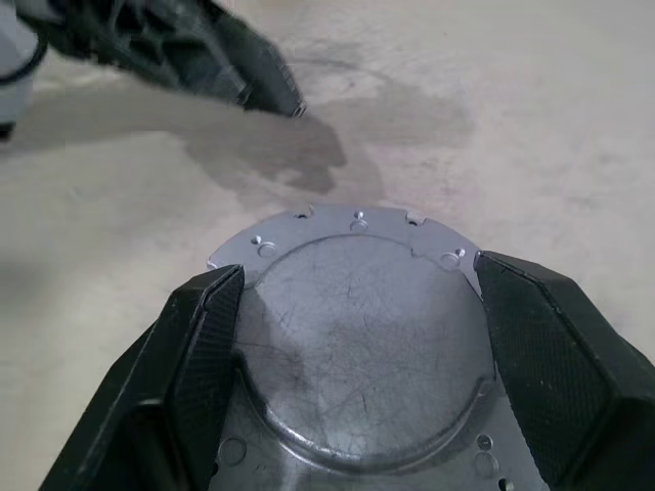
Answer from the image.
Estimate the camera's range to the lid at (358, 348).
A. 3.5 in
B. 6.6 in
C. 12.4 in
A. 3.5 in
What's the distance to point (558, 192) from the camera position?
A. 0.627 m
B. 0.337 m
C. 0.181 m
C. 0.181 m
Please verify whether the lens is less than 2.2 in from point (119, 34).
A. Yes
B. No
B. No
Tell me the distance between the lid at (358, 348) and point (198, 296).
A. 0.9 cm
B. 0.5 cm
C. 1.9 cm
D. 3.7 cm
D. 3.7 cm
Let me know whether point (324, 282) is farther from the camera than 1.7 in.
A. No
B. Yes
B. Yes
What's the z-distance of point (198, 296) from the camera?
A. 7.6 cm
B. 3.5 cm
A. 7.6 cm
